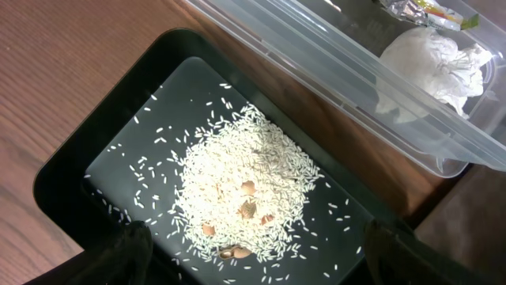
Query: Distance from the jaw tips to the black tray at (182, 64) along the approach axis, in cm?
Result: Roughly 17.5 cm.
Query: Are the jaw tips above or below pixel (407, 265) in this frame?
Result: Above.
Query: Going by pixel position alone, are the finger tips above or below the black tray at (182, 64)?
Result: Below.
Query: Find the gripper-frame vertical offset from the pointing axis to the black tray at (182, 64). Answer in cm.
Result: Up by 3.3 cm.
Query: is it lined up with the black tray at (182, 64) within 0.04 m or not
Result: No.
